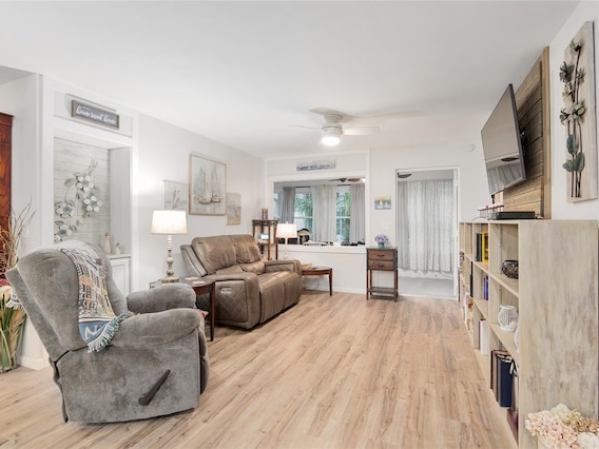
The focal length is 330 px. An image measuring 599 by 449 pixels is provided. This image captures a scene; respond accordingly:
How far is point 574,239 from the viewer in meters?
1.63

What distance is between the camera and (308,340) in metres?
3.35

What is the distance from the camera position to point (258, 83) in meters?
2.93

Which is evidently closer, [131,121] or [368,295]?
[131,121]

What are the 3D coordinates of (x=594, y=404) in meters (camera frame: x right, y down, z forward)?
(1.39, 0.85, 1.59)

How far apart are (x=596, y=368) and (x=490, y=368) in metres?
0.83

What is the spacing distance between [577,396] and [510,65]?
93.1 inches

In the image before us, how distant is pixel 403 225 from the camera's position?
25.0 ft

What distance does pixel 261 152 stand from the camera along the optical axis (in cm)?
581

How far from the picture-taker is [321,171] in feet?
19.4

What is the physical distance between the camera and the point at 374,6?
1.90 metres

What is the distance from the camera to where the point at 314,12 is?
6.35 ft

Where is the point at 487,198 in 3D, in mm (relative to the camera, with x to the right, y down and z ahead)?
(2714, -373, 4815)

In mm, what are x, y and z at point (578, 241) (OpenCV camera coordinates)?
(1344, 84, 1619)

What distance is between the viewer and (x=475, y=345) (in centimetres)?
311

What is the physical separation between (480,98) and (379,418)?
308 cm

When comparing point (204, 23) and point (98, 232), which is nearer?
point (204, 23)

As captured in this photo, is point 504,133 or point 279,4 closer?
point 279,4

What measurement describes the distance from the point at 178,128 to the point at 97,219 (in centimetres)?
151

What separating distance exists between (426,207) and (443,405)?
5726mm

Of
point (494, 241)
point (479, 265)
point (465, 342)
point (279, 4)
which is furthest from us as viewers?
point (465, 342)

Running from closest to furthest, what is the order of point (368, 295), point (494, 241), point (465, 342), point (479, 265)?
point (494, 241) → point (479, 265) → point (465, 342) → point (368, 295)

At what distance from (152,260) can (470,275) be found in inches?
139
